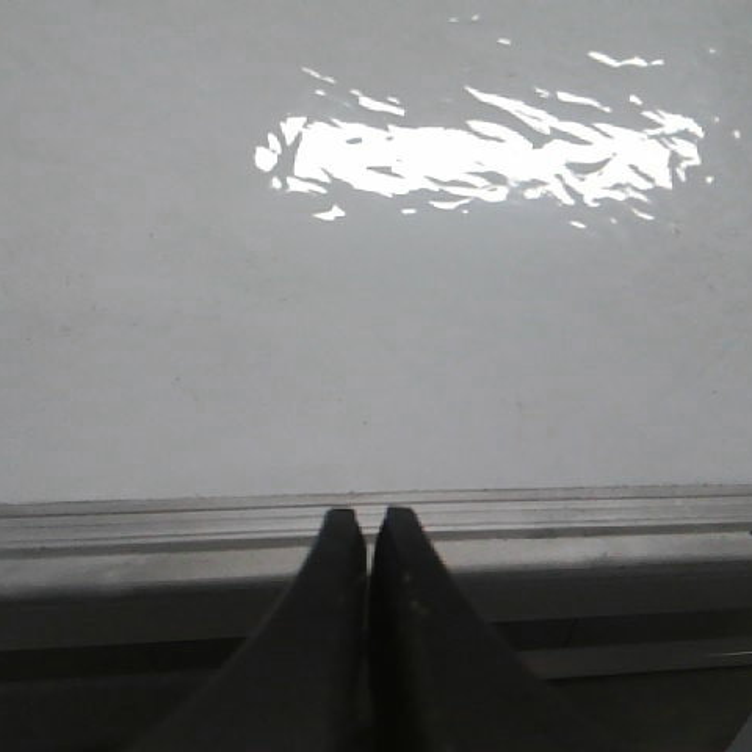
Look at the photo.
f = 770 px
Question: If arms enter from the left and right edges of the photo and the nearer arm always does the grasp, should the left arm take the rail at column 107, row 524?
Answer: Yes

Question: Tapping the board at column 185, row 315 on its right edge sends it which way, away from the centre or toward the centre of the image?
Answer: Away from the centre

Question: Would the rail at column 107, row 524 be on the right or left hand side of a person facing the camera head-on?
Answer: Right

